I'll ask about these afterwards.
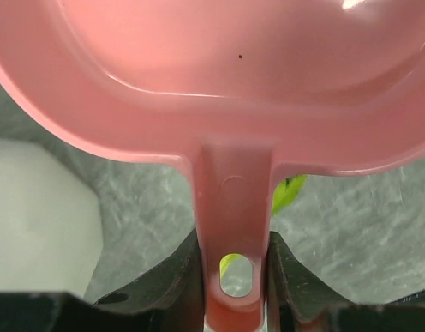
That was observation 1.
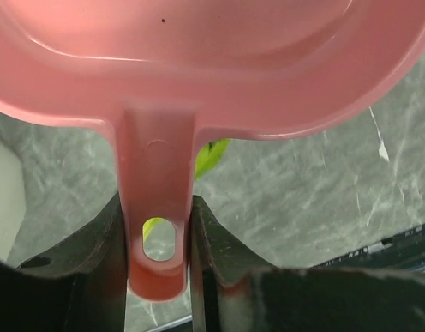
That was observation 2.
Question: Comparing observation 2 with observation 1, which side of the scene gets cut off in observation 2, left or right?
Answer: left

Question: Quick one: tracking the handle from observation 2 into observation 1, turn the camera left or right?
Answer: right

